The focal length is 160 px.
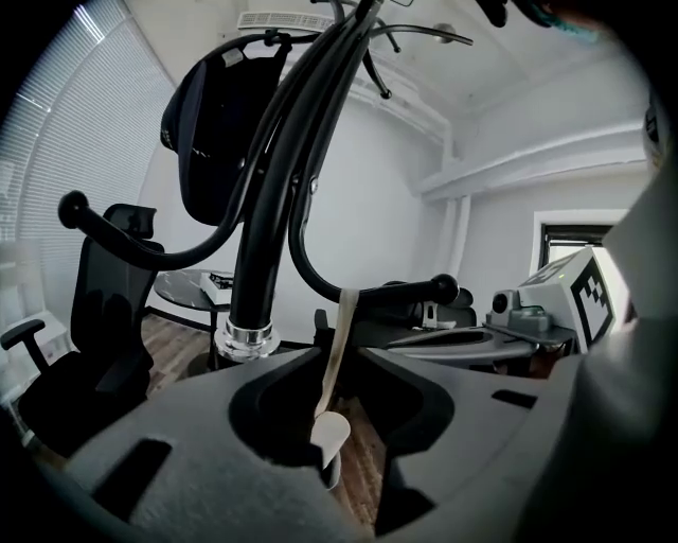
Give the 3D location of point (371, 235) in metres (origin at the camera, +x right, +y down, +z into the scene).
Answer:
(0.333, -0.352, 1.625)

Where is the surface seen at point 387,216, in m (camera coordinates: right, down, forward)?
(0.516, -0.570, 1.638)

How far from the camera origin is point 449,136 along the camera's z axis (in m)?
1.215

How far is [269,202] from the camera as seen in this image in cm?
9.6

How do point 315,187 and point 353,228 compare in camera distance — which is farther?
point 353,228

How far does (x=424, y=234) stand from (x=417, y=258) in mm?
297

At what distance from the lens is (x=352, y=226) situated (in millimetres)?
1566

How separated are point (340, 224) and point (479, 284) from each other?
141.7cm

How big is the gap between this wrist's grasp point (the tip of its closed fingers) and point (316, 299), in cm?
150.7

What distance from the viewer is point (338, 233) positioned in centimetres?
154.5

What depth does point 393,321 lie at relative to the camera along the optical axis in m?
0.571

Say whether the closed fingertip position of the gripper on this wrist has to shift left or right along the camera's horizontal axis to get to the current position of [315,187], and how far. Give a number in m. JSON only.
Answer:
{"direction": "left", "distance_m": 0.025}

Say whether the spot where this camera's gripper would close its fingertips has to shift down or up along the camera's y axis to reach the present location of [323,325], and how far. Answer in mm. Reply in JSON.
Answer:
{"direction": "down", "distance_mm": 285}

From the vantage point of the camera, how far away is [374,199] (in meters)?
1.581

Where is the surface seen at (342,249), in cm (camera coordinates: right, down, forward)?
(3.4, -19.9, 157.6)

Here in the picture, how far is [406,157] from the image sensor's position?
1590 millimetres

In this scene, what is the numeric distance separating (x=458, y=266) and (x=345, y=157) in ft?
5.152

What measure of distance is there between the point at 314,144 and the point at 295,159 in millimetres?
19

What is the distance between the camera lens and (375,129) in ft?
4.799

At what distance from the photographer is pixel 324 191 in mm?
1461

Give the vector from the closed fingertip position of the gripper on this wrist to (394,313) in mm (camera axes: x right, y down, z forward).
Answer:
(203, 114, 472)

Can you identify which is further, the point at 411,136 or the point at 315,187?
the point at 411,136

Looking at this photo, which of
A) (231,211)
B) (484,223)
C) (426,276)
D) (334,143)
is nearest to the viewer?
(231,211)

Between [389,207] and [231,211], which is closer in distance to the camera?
[231,211]

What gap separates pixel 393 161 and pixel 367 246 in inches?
41.13

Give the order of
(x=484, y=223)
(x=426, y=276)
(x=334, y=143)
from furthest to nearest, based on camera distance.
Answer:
(x=426, y=276) → (x=334, y=143) → (x=484, y=223)

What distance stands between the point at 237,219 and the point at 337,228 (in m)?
1.494
